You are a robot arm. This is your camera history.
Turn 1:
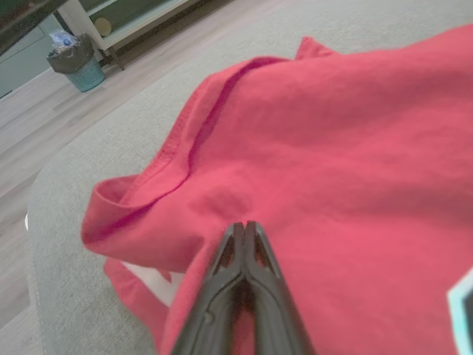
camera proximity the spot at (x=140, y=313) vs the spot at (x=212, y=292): The spot at (x=212, y=292)
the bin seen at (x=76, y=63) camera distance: 1.692 meters
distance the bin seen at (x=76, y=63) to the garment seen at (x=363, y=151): 1.960 meters
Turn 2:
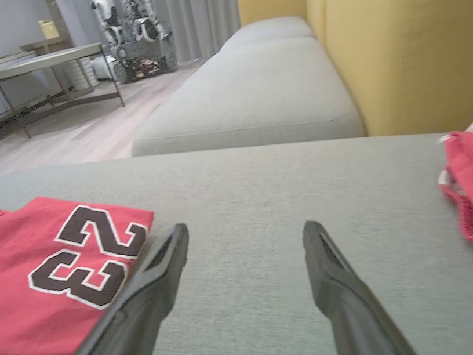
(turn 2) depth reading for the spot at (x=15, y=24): 2.714 meters
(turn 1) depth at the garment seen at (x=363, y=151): 0.097 meters
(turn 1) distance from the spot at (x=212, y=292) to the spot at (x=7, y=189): 1.477 meters
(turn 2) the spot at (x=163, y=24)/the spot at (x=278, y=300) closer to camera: The spot at (x=278, y=300)
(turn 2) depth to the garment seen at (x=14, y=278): 0.233 meters
